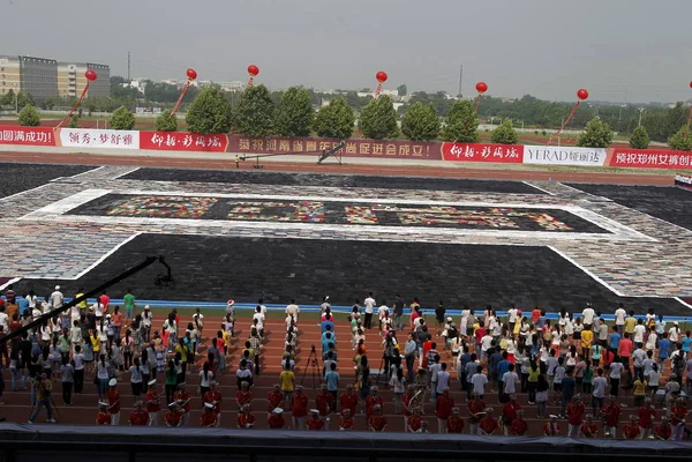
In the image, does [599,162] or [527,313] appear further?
[599,162]

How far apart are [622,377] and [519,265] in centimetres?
1265

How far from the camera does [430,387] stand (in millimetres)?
16594

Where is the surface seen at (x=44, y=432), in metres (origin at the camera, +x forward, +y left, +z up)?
(8.24, 3.54, -2.36)

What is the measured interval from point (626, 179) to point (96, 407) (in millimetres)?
57186

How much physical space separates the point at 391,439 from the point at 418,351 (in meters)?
9.38

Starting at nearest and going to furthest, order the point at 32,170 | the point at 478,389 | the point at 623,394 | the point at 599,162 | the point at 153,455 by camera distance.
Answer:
the point at 153,455 → the point at 478,389 → the point at 623,394 → the point at 32,170 → the point at 599,162

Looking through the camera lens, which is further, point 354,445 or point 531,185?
point 531,185

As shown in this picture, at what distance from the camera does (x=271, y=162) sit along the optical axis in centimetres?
6700

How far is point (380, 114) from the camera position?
241ft

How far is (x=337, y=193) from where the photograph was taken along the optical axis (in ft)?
162

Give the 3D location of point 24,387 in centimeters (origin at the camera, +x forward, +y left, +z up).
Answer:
(1636, 748, -364)

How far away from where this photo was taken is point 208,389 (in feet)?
49.2

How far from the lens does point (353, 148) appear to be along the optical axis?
7125 cm

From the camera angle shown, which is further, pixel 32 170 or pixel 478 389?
pixel 32 170

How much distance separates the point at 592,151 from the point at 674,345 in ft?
181

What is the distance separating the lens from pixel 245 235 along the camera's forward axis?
34969 millimetres

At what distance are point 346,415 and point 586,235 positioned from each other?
27952mm

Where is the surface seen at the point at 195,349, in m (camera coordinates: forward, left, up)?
(18.30, 3.92, -3.08)

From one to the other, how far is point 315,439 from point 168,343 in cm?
1034

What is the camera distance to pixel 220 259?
1180 inches

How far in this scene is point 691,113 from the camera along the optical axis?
74688 millimetres

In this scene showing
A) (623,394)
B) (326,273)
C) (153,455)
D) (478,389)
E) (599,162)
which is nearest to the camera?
(153,455)
